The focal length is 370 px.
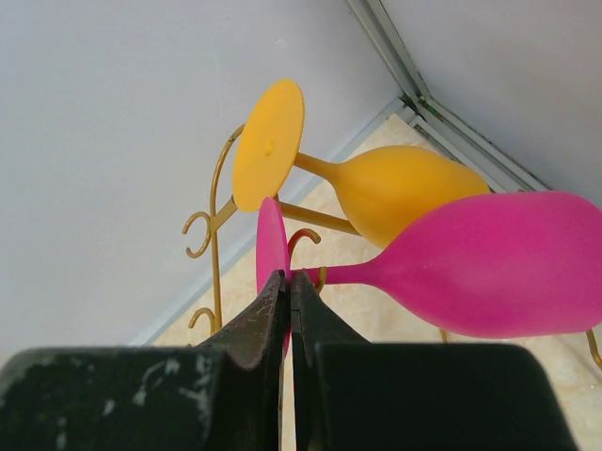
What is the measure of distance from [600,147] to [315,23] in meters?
0.357

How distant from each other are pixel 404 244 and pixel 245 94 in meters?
0.411

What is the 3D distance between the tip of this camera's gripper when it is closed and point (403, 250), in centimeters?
6.2

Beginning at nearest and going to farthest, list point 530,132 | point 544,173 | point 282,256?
point 282,256, point 530,132, point 544,173

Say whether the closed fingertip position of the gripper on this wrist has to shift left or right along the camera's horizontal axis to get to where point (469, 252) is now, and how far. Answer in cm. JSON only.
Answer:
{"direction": "right", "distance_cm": 8.0}

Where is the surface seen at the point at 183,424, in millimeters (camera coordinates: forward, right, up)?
(30, -10, -16)

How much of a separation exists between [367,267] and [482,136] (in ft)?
1.517

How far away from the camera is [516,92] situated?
358 millimetres

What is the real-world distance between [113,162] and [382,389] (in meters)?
0.556

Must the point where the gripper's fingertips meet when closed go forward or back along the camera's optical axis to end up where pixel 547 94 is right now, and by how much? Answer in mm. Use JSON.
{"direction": "forward", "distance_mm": 163}

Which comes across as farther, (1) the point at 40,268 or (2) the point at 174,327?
(2) the point at 174,327

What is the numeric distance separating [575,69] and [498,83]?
0.123m

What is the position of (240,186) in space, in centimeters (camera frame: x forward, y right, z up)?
(22.7, -3.7, 2.6)

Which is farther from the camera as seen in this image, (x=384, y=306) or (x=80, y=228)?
(x=80, y=228)

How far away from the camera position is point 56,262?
0.588 metres

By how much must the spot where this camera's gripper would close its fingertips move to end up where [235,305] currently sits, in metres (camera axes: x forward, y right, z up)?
(0.526, -0.116, -0.122)

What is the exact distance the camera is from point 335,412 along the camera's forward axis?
0.102 feet

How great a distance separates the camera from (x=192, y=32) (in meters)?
0.433

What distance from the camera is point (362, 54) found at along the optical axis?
0.546 m

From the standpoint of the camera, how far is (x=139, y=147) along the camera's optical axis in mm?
509

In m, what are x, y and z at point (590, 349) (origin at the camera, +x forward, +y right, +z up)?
(0.360, 0.286, -0.119)

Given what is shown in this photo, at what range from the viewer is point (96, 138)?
18.71 inches

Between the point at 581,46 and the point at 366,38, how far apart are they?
34.2cm

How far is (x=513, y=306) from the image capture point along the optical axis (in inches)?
6.24

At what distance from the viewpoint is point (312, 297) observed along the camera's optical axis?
0.112m

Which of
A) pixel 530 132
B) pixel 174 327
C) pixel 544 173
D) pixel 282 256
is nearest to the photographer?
pixel 282 256

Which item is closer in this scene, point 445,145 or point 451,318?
point 451,318
